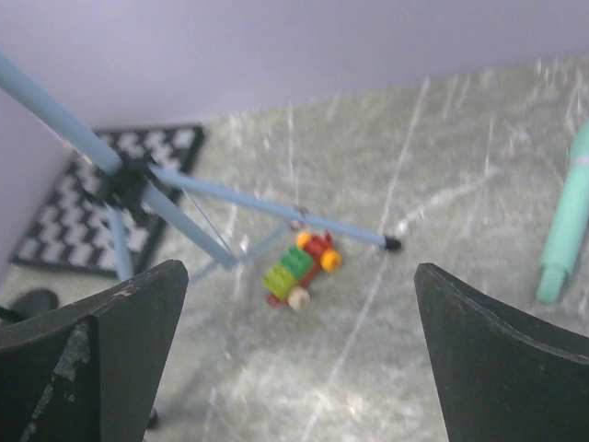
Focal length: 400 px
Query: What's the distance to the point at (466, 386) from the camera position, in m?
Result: 0.10 metres
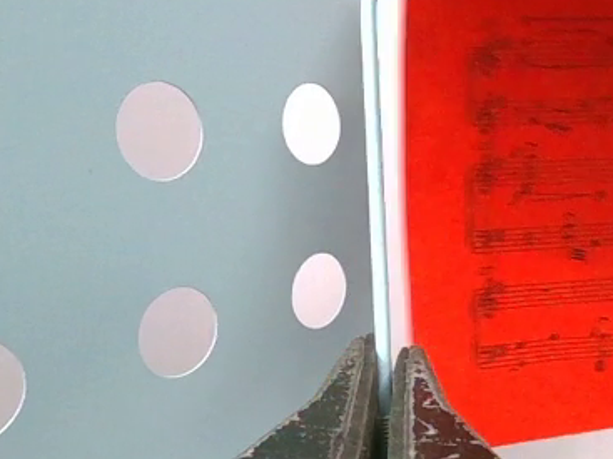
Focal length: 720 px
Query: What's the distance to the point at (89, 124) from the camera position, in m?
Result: 0.16 metres
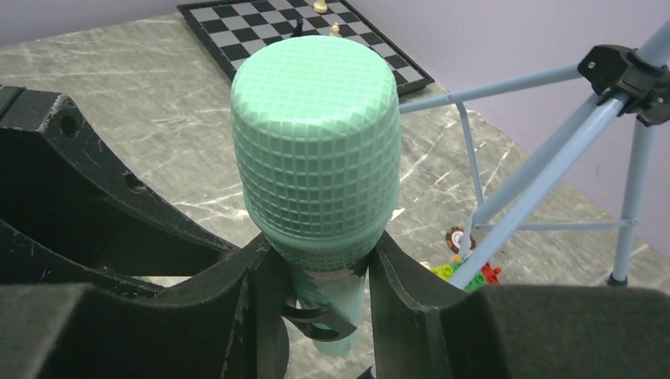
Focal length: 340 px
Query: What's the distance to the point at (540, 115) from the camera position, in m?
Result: 0.53 metres
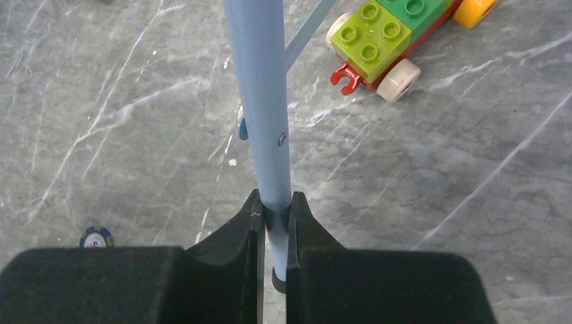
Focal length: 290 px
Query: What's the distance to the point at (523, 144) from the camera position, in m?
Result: 0.18 metres
